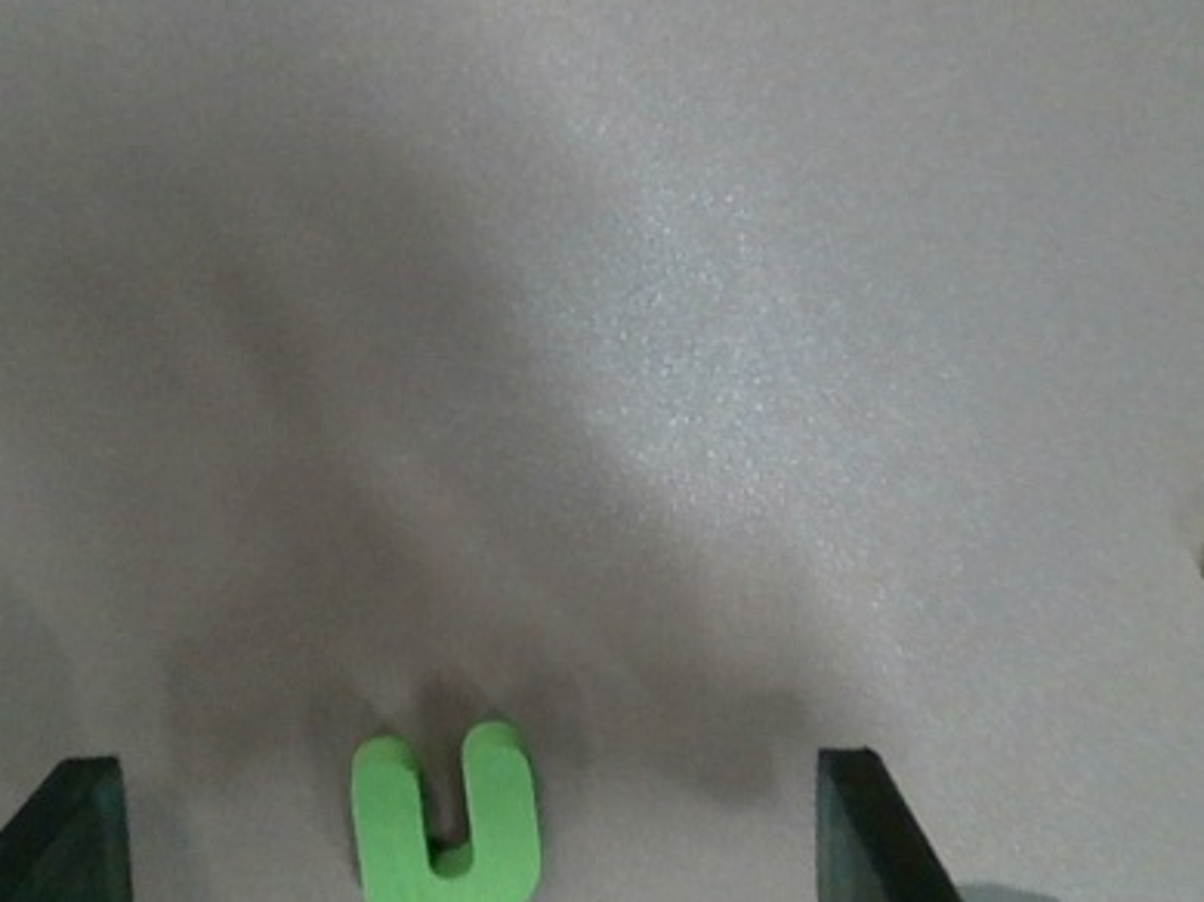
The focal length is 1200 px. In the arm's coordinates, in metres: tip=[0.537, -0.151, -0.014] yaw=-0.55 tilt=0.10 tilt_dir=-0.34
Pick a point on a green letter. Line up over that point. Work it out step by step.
Green letter: at (501, 838)
Spot straight below the gripper: (473, 779)
Offset right in the picture: about 0.002 m
Offset up in the picture: about -0.002 m
Picture right, in the arm's axes = (cos(yaw), sin(yaw)) = (cos(-0.55), sin(-0.55)) = (0.853, -0.523)
Picture up, in the arm's axes = (-sin(yaw), cos(yaw)) = (0.523, 0.853)
Move = offset right * picture right + offset up * picture up = 0.002 * (0.853, -0.523) + (-0.002) * (0.523, 0.853) = (0.001, -0.003) m
Goal = tip + move = (0.537, -0.151) + (0.001, -0.003) = (0.538, -0.154) m
Distance to move = sqrt(0.001^2 + (-0.003)^2) = 0.003 m
Already lined up (within 0.02 m)? 0.003 < 0.02, so yes
